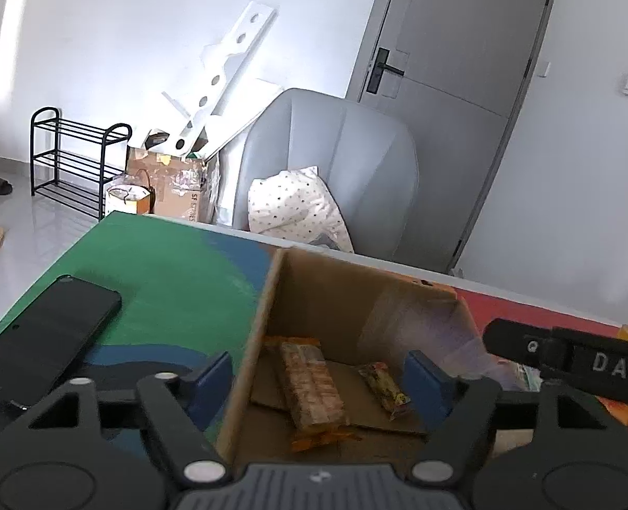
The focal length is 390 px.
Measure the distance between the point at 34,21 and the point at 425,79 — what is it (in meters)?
2.226

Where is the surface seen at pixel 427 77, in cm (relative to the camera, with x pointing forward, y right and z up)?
(169.4, 54.6, 86.7)

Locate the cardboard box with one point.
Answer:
(271,318)

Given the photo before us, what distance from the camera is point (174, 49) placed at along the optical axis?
1645 millimetres

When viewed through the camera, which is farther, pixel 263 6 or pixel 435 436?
pixel 263 6

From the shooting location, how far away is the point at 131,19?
1.559m

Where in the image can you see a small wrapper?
(384, 389)

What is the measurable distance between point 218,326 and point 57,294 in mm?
159

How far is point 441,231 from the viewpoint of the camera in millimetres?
2069

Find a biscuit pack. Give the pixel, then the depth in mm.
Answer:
(310,386), 266 mm

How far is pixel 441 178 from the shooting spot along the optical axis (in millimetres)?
1931

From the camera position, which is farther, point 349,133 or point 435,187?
point 435,187

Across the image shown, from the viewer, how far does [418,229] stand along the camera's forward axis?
6.797 feet

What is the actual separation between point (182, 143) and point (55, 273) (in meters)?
1.546

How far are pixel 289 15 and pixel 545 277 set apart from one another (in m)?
1.593

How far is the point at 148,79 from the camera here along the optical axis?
1710 mm

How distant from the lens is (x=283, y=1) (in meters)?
1.550

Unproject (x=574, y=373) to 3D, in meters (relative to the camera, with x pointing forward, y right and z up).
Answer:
(0.105, 0.088, -0.039)

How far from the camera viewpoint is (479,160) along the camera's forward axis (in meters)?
1.869

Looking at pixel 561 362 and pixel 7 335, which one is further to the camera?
pixel 7 335
